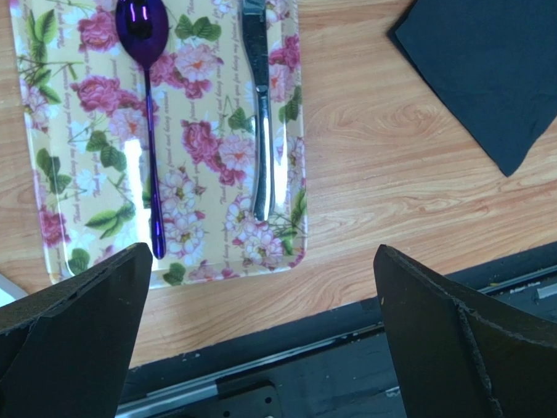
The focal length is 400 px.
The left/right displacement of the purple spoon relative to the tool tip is 9.2 cm to the left.
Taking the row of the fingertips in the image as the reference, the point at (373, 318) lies below it.
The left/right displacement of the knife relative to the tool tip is 0.9 cm to the left.
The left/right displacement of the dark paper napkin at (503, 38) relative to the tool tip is 23.4 cm to the right.
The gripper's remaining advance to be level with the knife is 25.1 cm.
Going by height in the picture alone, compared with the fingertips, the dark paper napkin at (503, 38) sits higher.
